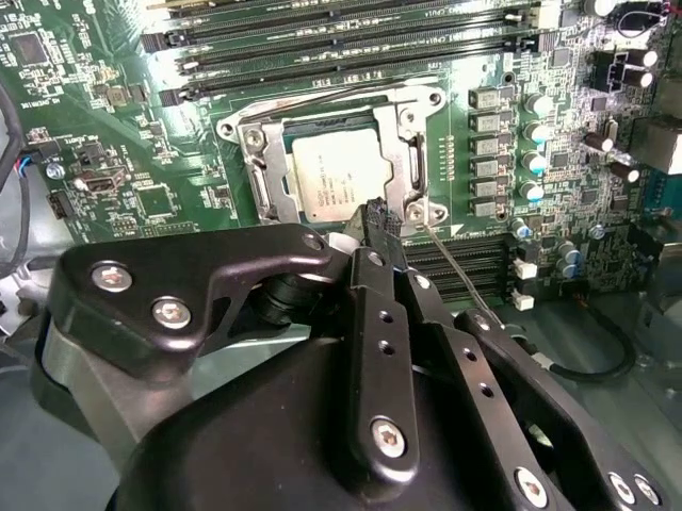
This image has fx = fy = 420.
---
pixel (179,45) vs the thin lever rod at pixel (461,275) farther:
The thin lever rod at pixel (461,275)
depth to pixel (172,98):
18.5 cm
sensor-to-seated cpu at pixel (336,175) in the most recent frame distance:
19.5 cm
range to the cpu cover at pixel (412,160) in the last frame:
19.3 cm
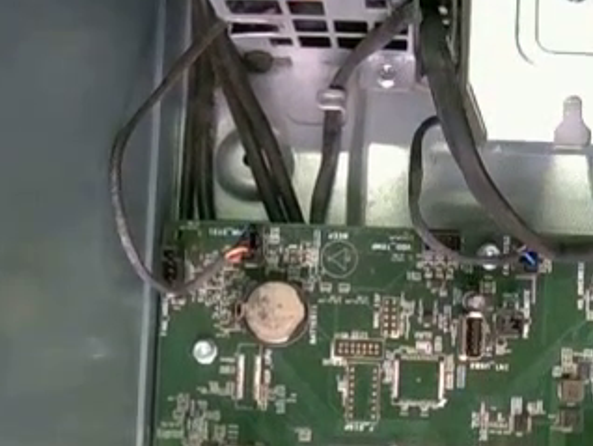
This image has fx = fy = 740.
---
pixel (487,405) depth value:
23.6 cm
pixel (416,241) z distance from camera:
24.7 cm
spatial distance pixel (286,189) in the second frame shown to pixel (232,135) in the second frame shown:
3.0 cm
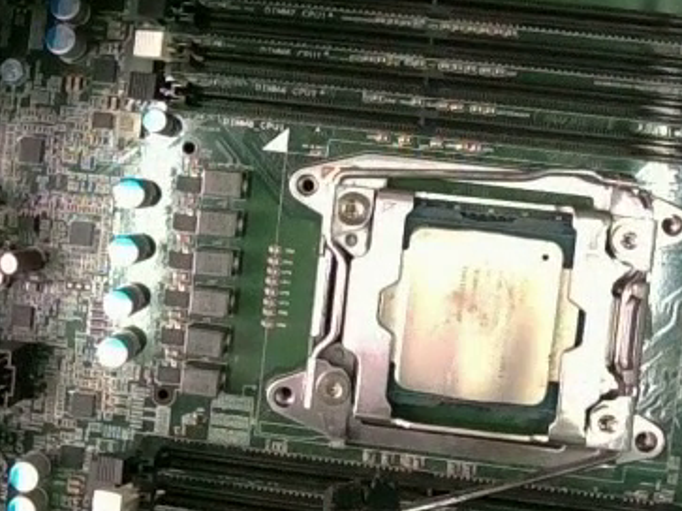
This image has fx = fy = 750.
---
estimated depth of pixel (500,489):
19.9 cm
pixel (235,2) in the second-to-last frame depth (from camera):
23.6 cm
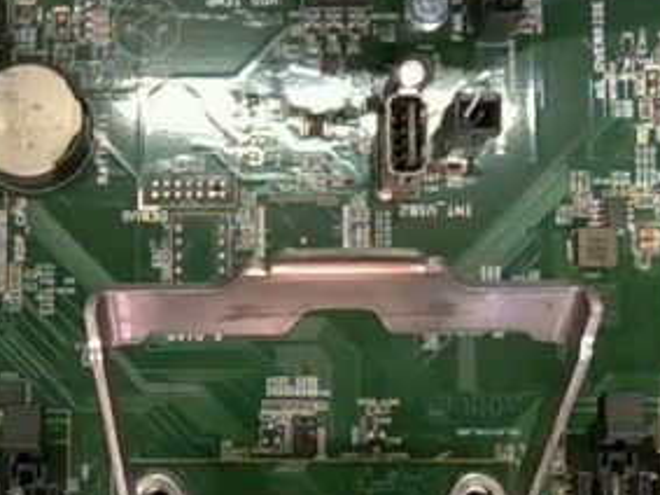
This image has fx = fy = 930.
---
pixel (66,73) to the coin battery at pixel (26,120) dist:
1.1 cm
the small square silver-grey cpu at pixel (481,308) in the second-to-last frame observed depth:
18.9 cm
